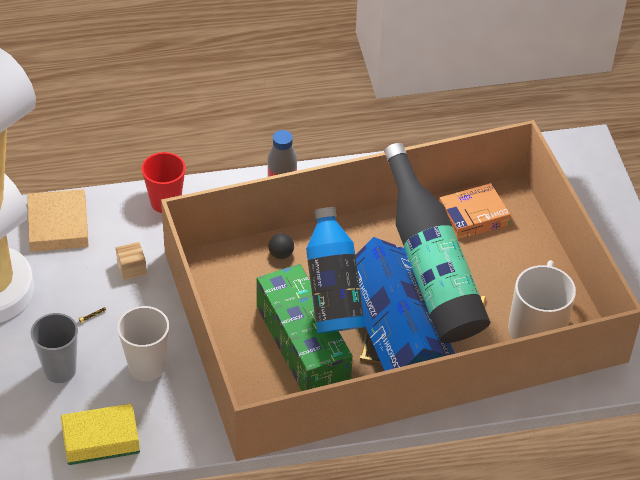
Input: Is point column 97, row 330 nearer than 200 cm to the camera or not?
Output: no
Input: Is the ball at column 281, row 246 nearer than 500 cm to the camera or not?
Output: yes
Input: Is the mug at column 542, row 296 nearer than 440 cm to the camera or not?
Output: yes
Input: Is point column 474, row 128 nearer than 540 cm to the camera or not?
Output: yes
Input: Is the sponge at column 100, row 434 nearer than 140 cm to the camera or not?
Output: no
